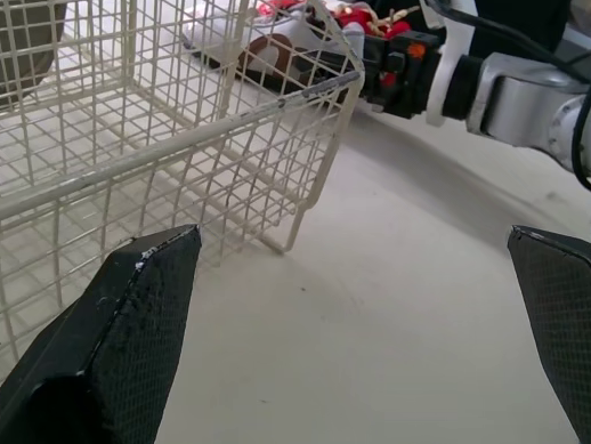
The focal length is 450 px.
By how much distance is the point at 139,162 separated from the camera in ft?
0.390

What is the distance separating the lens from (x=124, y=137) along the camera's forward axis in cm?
27.6

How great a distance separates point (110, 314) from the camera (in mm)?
64

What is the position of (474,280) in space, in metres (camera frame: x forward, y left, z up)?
(0.274, -0.110, -0.036)

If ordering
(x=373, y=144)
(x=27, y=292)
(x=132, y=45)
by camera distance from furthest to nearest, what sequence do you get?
(x=373, y=144)
(x=132, y=45)
(x=27, y=292)

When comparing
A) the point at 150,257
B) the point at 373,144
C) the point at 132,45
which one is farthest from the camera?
the point at 373,144

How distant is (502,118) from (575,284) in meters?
0.272

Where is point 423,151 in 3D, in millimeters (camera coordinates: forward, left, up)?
(382, -110, 61)

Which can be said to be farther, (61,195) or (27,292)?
(27,292)

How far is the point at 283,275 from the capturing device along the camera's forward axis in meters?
0.237

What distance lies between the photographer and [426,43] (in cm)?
31.7

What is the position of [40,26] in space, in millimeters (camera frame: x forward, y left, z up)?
(221, 126, 96)

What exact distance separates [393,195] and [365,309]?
0.112 metres

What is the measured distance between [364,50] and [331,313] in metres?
0.209

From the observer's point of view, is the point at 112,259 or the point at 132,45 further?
the point at 132,45

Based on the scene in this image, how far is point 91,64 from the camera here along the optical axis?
274 mm

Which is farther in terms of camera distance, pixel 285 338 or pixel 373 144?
pixel 373 144

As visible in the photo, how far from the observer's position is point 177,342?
85mm

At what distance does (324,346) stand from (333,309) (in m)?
0.023

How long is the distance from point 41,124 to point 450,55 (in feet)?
0.877

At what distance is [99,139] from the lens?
0.270 m

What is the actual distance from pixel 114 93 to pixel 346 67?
0.525 feet

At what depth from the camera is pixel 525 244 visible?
0.091 metres
